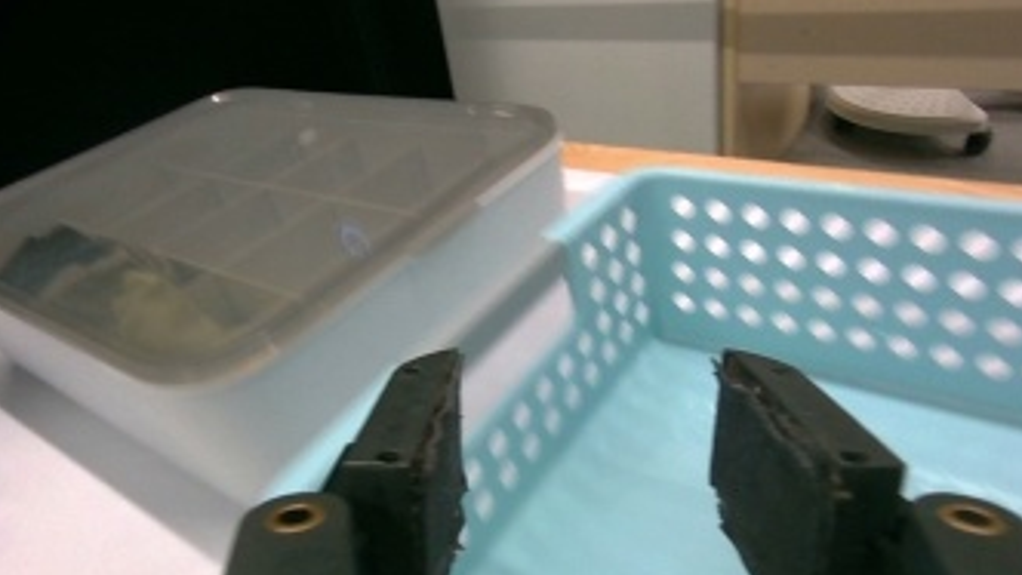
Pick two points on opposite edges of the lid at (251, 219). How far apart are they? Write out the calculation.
Physical size ≈ 25.4 cm
Edge pixels: (28, 319), (509, 105)
Size in the image = √((509 − 28)² + (319 − 105)²) = 526 px
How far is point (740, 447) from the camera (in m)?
0.09
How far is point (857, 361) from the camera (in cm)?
26.7
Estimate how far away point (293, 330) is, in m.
0.23
